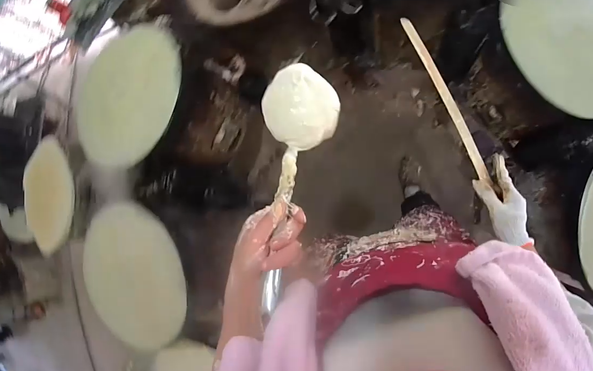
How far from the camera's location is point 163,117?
2.374 ft

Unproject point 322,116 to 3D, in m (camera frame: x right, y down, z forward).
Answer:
(0.034, -0.092, 0.431)

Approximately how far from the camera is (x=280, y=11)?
0.726 m

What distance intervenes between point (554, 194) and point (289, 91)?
0.755 meters

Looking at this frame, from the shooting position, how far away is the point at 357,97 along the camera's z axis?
4.759 ft

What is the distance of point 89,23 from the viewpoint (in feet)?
2.673

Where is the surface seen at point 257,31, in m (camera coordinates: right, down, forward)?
(-0.111, -0.405, 0.803)

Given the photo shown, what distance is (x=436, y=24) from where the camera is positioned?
0.806 m

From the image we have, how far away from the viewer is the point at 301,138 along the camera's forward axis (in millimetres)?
438

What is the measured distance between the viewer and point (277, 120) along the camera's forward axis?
1.451 ft

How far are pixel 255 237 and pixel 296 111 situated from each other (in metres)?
0.176

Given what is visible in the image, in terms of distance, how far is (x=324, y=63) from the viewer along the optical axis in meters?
1.096

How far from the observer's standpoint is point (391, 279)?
0.285 m

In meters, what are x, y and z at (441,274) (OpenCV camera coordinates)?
(0.138, 0.086, 0.288)
